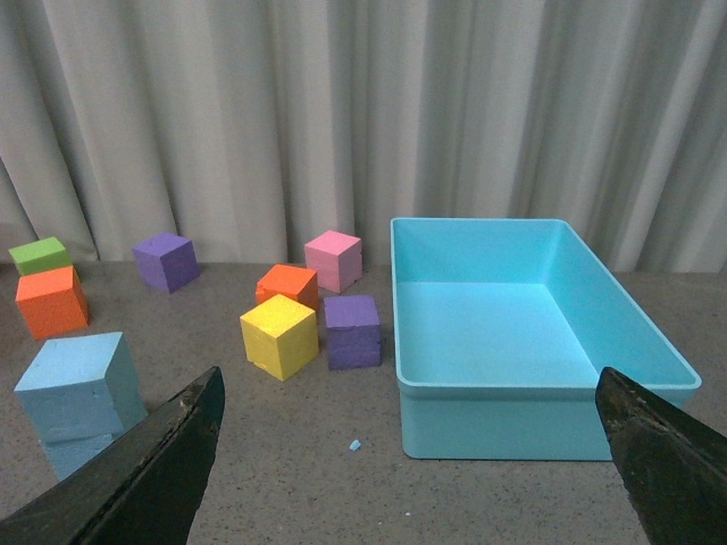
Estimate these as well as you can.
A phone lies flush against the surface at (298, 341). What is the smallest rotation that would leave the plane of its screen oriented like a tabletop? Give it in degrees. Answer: 90°
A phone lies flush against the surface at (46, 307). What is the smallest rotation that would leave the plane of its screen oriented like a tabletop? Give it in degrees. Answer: 88°
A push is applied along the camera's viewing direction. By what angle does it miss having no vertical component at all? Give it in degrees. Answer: 29°
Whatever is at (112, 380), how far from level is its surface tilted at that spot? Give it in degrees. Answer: 89°
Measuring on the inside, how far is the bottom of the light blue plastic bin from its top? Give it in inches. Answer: 4 inches
